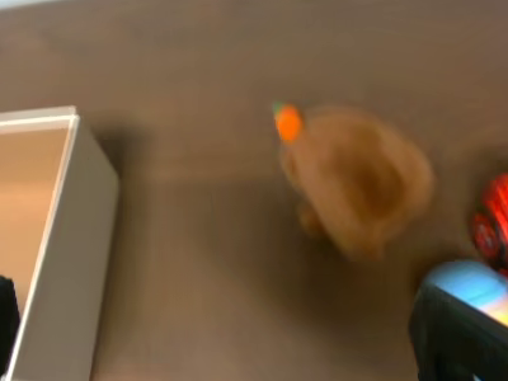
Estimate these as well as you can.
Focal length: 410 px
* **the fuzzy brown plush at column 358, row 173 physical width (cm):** 9.9
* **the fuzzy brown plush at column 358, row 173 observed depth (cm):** 27.5
